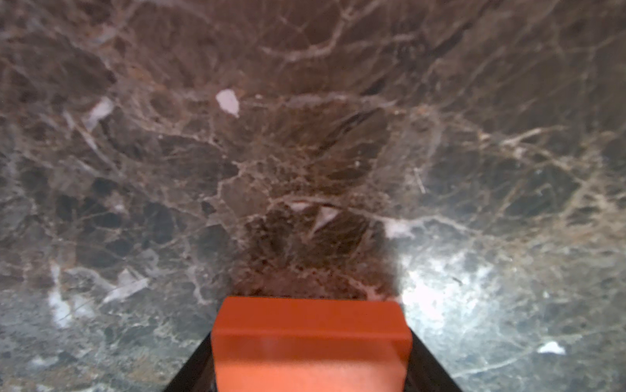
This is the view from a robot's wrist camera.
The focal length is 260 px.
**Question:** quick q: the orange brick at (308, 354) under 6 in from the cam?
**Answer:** yes

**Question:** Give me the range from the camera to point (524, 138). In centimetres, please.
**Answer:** roughly 7 cm

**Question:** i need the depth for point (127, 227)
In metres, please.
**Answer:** roughly 0.08 m

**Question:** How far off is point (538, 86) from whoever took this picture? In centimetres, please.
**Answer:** roughly 7 cm

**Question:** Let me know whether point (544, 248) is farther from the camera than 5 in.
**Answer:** no

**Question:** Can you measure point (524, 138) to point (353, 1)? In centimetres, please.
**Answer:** roughly 6 cm

